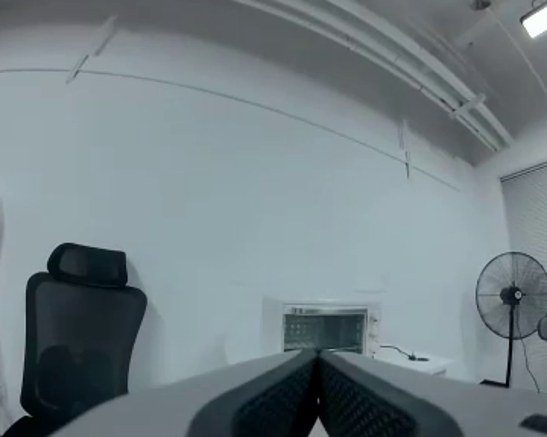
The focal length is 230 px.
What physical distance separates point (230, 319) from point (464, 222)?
2.264 meters

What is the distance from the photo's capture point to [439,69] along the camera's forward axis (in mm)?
1285

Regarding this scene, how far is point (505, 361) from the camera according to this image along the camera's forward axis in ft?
4.229

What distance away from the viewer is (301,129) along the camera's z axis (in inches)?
56.23

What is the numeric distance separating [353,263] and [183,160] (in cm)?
110.6

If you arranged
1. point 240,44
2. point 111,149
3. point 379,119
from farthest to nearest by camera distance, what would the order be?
point 379,119 → point 240,44 → point 111,149

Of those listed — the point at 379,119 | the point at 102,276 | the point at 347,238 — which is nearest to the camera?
the point at 102,276

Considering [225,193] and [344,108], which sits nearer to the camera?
[225,193]

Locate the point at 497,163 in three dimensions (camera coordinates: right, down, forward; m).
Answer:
(2.468, -0.705, 1.829)

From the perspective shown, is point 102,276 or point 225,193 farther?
point 225,193

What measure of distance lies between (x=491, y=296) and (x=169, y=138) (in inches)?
103.19

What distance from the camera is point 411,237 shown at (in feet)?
4.907

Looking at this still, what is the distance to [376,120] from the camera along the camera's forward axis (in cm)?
170.4

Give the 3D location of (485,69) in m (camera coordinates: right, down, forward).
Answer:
(2.358, -1.862, 1.753)

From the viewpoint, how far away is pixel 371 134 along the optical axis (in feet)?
5.366

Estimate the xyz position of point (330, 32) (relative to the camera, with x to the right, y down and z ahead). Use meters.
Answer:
(0.330, -1.263, 1.298)

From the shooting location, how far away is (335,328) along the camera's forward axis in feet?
2.316

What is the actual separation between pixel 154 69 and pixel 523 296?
3.241 metres

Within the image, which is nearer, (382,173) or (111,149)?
(111,149)

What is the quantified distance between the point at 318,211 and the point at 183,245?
74.6 cm

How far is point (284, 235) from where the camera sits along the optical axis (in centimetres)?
121.2

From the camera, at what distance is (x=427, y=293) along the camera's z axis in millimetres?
1423

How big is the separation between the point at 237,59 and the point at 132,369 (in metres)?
1.872
